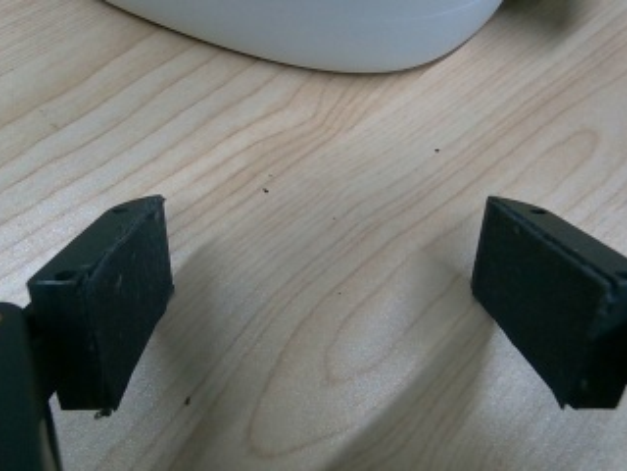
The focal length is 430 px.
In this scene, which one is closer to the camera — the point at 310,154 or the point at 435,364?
the point at 435,364

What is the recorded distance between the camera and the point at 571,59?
5.60 inches

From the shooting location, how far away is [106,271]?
6.6cm

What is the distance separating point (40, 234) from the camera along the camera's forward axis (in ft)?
0.35

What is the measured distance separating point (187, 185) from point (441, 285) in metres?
0.07

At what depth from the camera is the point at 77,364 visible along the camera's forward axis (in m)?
0.06

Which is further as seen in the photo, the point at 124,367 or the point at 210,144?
the point at 210,144

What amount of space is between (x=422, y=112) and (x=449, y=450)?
91 millimetres

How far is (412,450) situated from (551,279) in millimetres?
45

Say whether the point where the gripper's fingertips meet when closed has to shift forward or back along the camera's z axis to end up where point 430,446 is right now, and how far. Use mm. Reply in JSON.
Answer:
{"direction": "back", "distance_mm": 21}

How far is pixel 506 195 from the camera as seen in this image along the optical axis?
119 mm

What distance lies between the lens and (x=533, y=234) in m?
0.08

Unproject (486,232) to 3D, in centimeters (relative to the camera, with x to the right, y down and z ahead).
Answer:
(3.6, -0.1, 9.1)

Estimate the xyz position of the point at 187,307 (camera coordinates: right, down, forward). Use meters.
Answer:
(-0.030, 0.017, 0.100)

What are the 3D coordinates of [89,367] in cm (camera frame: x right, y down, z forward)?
(-3.5, 2.0, 6.4)

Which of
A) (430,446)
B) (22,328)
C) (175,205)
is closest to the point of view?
(22,328)

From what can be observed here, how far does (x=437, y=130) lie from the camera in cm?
12.7

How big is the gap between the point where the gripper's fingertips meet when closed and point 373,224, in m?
0.01

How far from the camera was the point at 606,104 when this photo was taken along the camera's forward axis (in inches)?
5.30

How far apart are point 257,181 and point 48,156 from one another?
0.196 ft

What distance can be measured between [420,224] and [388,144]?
0.087ft

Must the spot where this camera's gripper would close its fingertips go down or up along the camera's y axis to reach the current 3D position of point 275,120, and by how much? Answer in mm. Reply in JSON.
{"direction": "up", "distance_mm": 36}

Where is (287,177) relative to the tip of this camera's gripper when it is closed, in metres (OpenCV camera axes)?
(-0.012, -0.018, 0.005)

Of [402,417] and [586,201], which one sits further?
[586,201]

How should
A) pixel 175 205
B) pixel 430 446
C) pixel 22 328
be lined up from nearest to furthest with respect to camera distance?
pixel 22 328, pixel 430 446, pixel 175 205

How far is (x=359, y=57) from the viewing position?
124 millimetres
